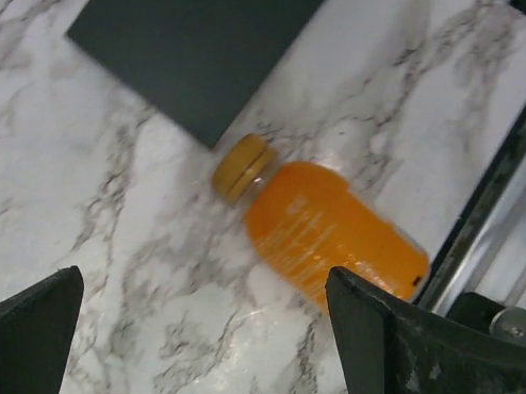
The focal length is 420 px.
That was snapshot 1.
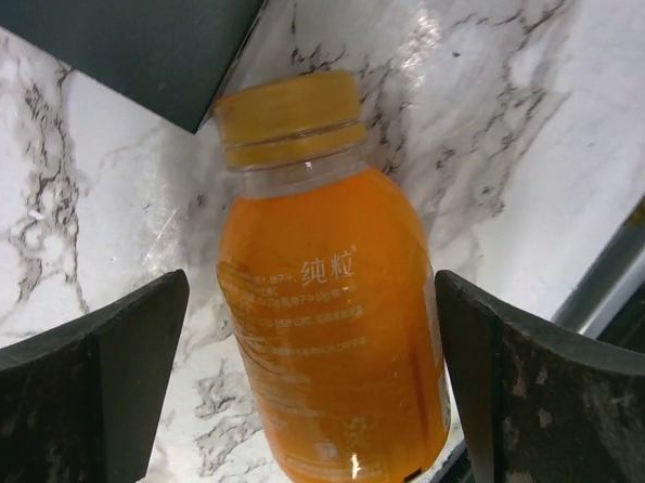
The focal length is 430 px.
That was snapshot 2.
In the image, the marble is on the right.
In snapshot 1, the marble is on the left.
